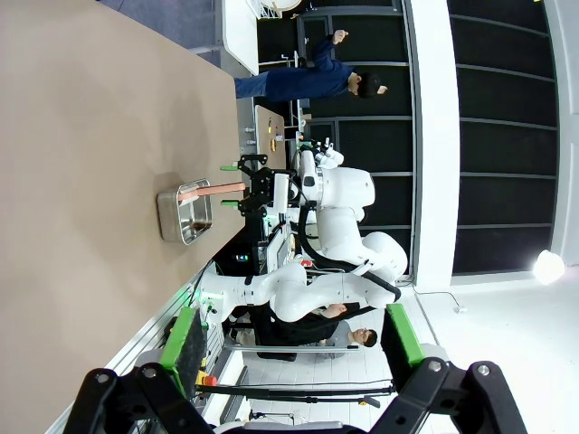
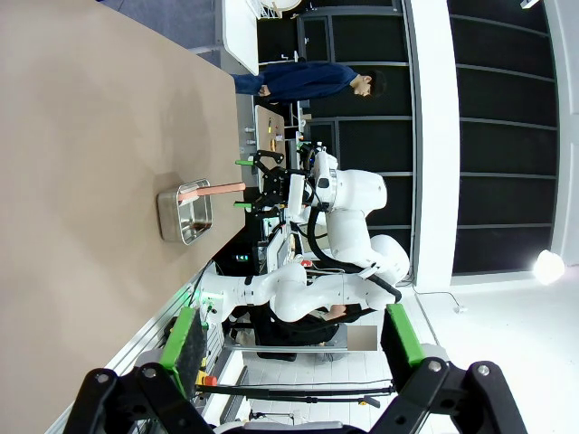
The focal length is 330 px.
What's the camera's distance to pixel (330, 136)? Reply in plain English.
The image puts pixel (330, 136) at a depth of 426.9 cm.

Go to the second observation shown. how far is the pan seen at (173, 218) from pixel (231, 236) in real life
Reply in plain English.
The distance of pixel (231, 236) from the pan seen at (173, 218) is about 48.5 cm.

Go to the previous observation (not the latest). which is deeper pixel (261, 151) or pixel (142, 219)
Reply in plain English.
Comparing pixel (261, 151) with pixel (142, 219), the object at greater depth is pixel (261, 151).

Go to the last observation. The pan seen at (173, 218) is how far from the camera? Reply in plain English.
The pan seen at (173, 218) appears at a camera distance of 64.1 cm.

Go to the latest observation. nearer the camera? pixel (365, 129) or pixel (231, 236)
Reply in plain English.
Looking at pixel (365, 129) and pixel (231, 236), the camera sits closer to pixel (231, 236).

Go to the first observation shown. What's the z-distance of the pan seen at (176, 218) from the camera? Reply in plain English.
The pan seen at (176, 218) sits 63.8 cm from the camera.

